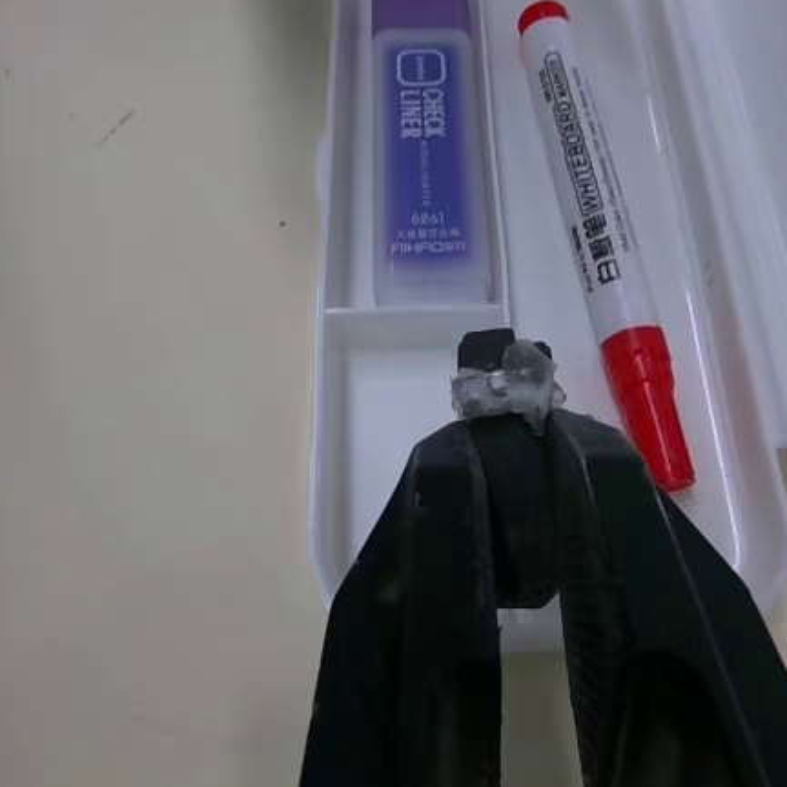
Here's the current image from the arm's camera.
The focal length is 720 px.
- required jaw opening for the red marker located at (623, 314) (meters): 0.014
